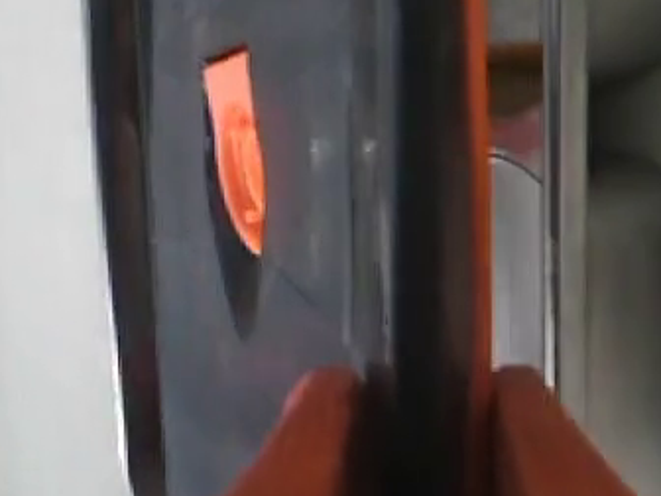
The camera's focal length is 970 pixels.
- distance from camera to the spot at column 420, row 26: 84 millimetres.
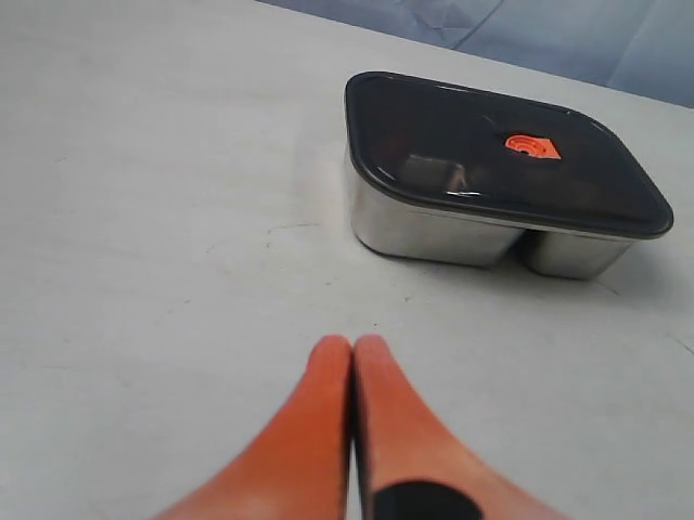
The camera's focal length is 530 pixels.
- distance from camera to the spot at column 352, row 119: 359 millimetres.
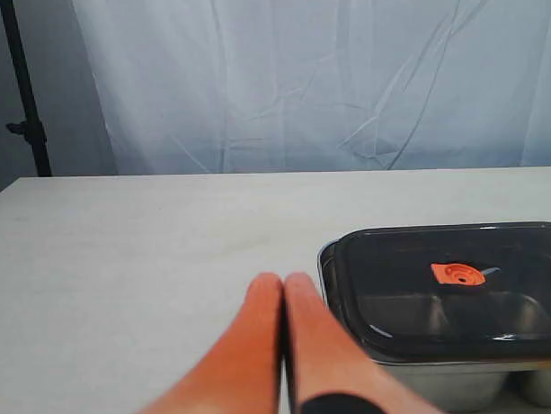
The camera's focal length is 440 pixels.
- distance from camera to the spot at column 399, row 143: 760 millimetres.
